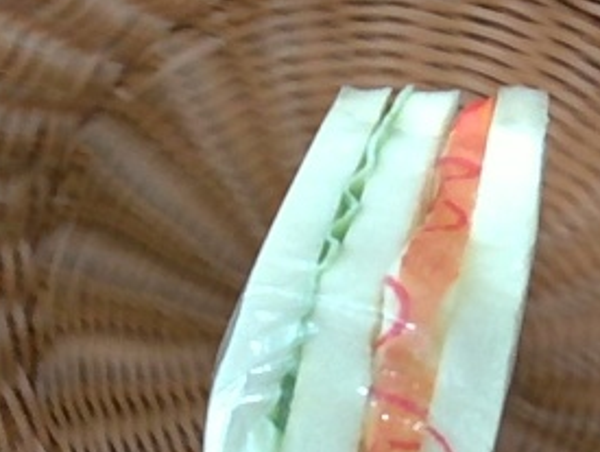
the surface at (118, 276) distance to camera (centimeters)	26
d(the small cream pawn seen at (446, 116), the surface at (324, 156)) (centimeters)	not in the image
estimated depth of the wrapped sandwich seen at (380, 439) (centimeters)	13
